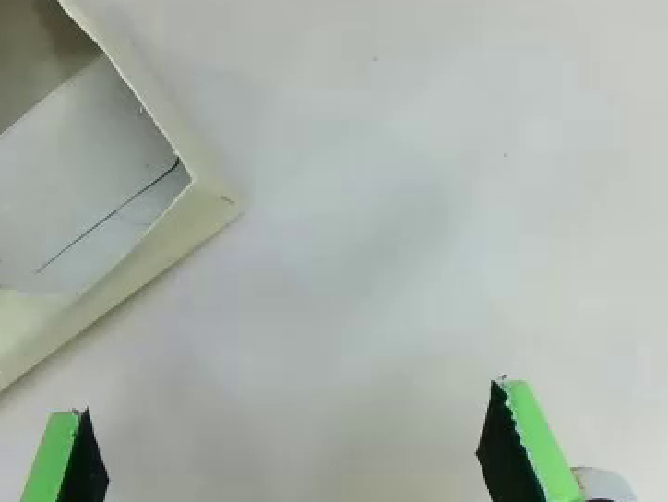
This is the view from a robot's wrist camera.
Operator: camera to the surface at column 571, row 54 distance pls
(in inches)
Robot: I'd say 9.5 inches.
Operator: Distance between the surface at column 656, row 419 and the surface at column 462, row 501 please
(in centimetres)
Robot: 8.2 centimetres or so.
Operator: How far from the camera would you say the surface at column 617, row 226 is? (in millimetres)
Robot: Approximately 238 millimetres.
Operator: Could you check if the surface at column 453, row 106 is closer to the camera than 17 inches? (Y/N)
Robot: Y
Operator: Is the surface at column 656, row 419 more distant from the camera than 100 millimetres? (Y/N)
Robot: Y
